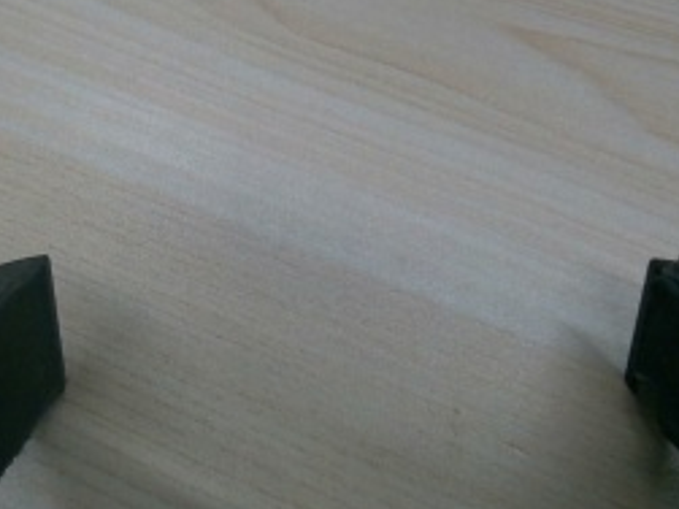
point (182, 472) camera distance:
9.1 cm
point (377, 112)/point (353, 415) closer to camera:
Point (353, 415)
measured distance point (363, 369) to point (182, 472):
3.3 cm
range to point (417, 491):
9.3 cm
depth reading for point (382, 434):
9.6 cm
